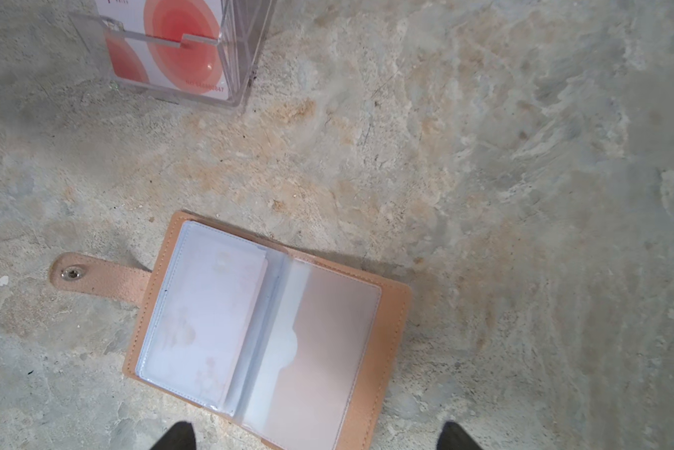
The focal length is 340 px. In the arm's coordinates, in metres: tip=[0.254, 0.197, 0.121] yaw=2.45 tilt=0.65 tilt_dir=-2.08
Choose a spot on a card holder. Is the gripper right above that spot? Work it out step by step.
Card holder: at (268, 333)
Going straight down, the gripper lands at: (336, 371)
Error right in the picture ≈ -0.044 m
Error up in the picture ≈ 0.018 m
Picture right, in the arm's axes = (cos(yaw), sin(yaw)) = (cos(2.45), sin(2.45)) = (-0.770, 0.638)
Picture up, in the arm's axes = (-sin(yaw), cos(yaw)) = (-0.638, -0.770)
Move = error right × picture right + error up × picture up = -0.044 × (-0.770, 0.638) + 0.018 × (-0.638, -0.770) = (0.022, -0.042) m
Goal = tip + move = (0.254, 0.197) + (0.022, -0.042) = (0.276, 0.155) m
Length of the move = √(0.022² + (-0.042)²) = 0.047 m
Lined up (within 0.02 m)? 0.047 ≥ 0.02, so no
